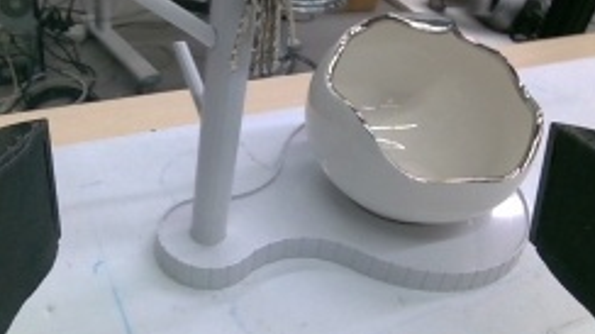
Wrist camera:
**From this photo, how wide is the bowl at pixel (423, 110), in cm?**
12.5 centimeters

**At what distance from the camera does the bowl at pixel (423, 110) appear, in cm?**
36.8 centimeters

